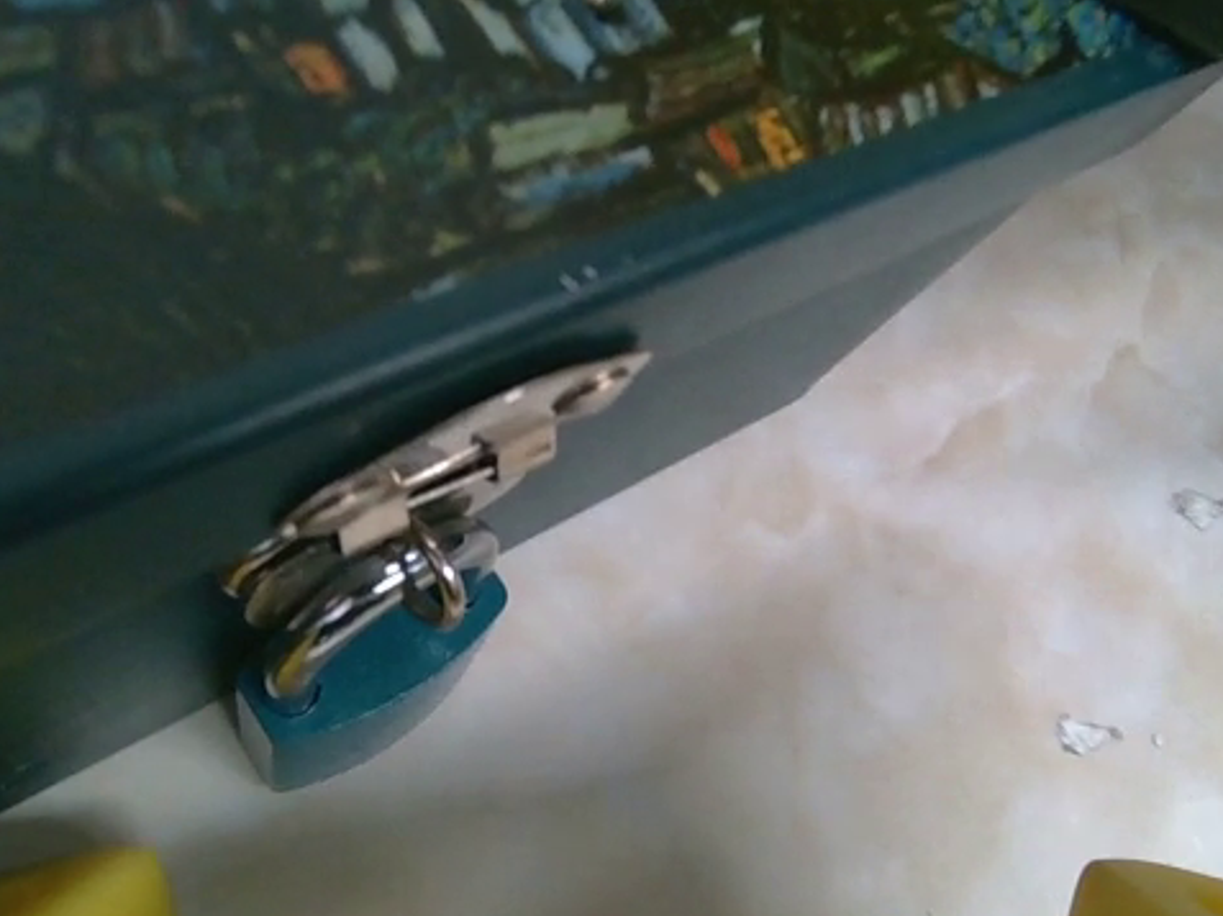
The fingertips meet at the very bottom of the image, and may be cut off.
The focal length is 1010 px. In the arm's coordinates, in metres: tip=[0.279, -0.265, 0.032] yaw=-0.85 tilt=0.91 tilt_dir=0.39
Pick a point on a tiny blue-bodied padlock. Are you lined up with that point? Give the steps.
Tiny blue-bodied padlock: pixel (373, 670)
Going straight down, the gripper lands at: (552, 910)
Offset right in the picture ≈ -0.026 m
Offset up in the picture ≈ 0.019 m
Picture right, in the arm's axes = (cos(yaw), sin(yaw)) = (cos(-0.85), sin(-0.85)) = (0.660, -0.751)
Picture up, in the arm's axes = (-sin(yaw), cos(yaw)) = (0.751, 0.660)
Move = offset right * picture right + offset up * picture up = -0.026 * (0.660, -0.751) + 0.019 * (0.751, 0.660) = (-0.003, 0.032) m
New position = tip + move = (0.279, -0.265) + (-0.003, 0.032) = (0.276, -0.233) m
Length of the move = sqrt((-0.003)^2 + 0.032^2) = 0.032 m
Lined up (within 0.02 m)? 0.032 >= 0.02, so no
